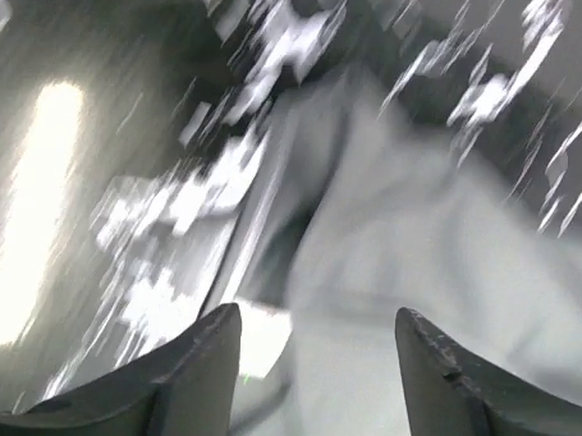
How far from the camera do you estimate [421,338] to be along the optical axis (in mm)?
117

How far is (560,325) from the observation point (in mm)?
251

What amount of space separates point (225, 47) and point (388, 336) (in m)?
0.143

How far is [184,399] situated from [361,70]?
0.135 m

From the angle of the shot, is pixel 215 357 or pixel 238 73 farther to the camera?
pixel 238 73

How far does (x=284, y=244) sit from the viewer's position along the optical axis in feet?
0.664

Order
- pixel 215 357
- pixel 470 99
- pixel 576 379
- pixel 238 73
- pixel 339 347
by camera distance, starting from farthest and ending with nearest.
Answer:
pixel 576 379, pixel 339 347, pixel 470 99, pixel 238 73, pixel 215 357

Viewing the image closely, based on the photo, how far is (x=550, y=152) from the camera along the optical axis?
214mm

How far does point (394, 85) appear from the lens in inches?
7.45

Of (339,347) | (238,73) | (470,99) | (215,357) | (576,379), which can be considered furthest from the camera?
(576,379)

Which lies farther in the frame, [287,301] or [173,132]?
[287,301]

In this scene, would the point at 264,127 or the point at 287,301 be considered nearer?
the point at 264,127

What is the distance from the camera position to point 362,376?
0.769ft

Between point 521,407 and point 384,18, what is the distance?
147 millimetres

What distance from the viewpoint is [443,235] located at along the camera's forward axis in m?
0.217

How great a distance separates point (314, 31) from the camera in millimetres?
177

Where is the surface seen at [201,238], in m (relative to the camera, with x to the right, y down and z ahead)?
(-0.034, 0.008, 0.194)

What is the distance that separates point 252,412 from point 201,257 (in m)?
0.082

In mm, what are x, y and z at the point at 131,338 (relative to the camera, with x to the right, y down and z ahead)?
(-64, 49, 202)

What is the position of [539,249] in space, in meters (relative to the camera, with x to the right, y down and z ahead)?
(0.119, 0.015, 0.230)

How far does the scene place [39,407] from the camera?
7.4 cm

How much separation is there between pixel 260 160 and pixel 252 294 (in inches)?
2.22

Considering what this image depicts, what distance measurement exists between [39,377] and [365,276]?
0.456 feet
